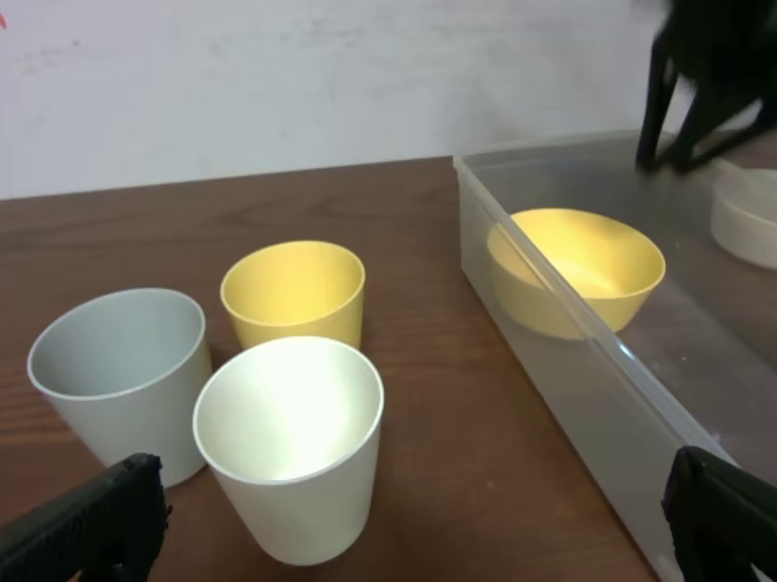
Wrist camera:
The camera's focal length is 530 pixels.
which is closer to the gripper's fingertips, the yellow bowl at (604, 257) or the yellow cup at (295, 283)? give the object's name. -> the yellow cup
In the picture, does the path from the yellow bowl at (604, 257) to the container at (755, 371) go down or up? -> down
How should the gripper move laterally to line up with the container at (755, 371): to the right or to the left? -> right
